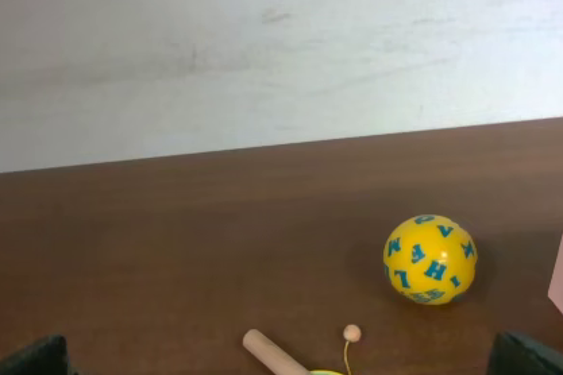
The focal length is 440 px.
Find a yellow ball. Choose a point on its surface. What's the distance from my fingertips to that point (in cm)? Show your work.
Where the fingertips would meet: at (281, 355), depth: about 9.5 cm
Yellow ball: at (428, 254), depth: about 31.4 cm
Forward = object depth - fingertip depth = 31.4 - 9.5 = 21.9 cm
Right of the fingertips: about 10.3 cm
Down from the fingertips: about 0.5 cm
Total distance = sqrt(forward^2 + right^2 + down^2) = sqrt(21.9^2 + 10.3^2 + 0.5^2) = 24.2 cm
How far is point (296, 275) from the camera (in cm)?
38.9
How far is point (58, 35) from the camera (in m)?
0.584
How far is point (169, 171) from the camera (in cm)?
61.0
